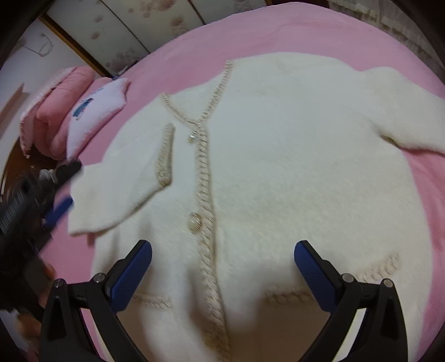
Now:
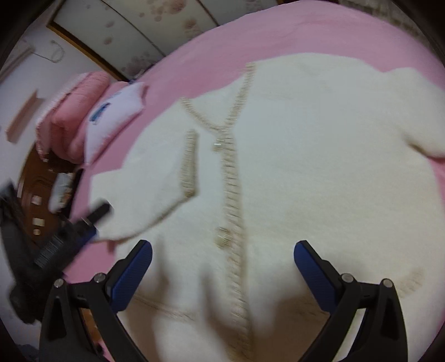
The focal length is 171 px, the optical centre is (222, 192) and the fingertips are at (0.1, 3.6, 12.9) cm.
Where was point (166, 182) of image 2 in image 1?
[143, 173]
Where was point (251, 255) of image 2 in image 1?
[221, 238]
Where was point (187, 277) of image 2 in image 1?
[162, 264]
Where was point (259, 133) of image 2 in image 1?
[232, 126]
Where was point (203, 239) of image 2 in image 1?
[177, 226]
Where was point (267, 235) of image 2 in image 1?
[237, 219]
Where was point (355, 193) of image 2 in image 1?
[324, 180]
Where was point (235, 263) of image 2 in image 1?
[207, 246]
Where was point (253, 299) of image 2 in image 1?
[224, 282]
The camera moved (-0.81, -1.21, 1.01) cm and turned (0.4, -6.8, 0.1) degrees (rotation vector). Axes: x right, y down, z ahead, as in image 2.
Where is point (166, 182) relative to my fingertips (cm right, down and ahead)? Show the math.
Same point in image 1: (143, 173)
Lens distortion: small
Corrected for the turn = (143, 173) rotated by (-0.4, 6.8, -0.1) degrees = (166, 175)
Shift in y = 175 - 182 = -7 px, too small to triangulate
Estimated depth: about 25.1 cm
Right of the camera: about -8.6 cm
Down from the camera: about -1.4 cm
Offset = (right, down, depth) - fingertips = (-8.6, -1.4, 25.1) - (0.1, 3.6, 12.9) = (-8.7, -5.0, 12.2) cm
Between the fingers? no
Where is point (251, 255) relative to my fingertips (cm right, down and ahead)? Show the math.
Same point in image 1: (221, 238)
Lens distortion: too large to triangulate
Estimated depth: about 14.7 cm
Right of the camera: about 2.7 cm
Down from the camera: about 5.8 cm
Offset = (right, down, depth) - fingertips = (2.7, 5.8, 14.7) - (0.1, 3.6, 12.9) = (2.6, 2.2, 1.8) cm
Between the fingers? no
